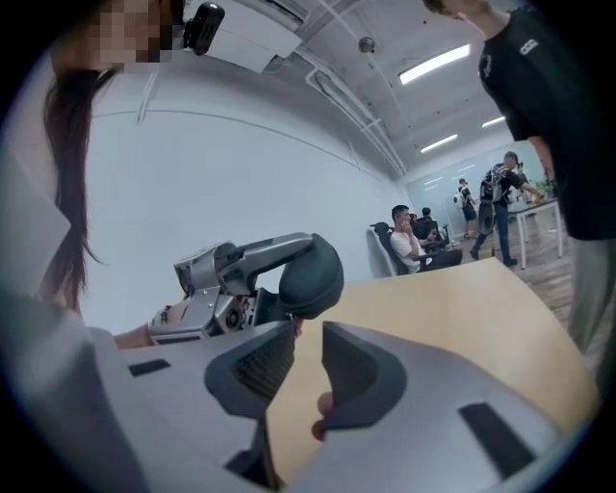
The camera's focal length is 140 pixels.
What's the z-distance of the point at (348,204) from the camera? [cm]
I'd say 152.8 cm.
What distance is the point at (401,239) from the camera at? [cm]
It's about 137.4 cm away.
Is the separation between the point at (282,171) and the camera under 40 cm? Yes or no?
no
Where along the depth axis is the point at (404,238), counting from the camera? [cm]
The depth is 136.5 cm.
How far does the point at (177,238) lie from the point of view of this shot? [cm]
Close to 49.9 cm.
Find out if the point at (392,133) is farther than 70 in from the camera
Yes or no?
yes
